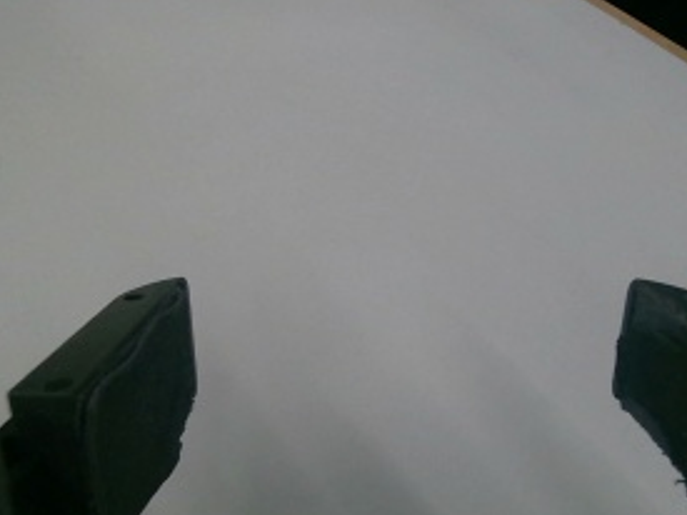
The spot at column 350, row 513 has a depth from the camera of 117 mm.
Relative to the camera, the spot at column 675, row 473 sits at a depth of 143 mm.
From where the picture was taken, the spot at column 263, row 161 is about 191 mm away.
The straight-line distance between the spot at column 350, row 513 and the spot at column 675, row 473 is 92 mm.
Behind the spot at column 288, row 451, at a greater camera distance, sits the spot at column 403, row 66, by 138 mm.
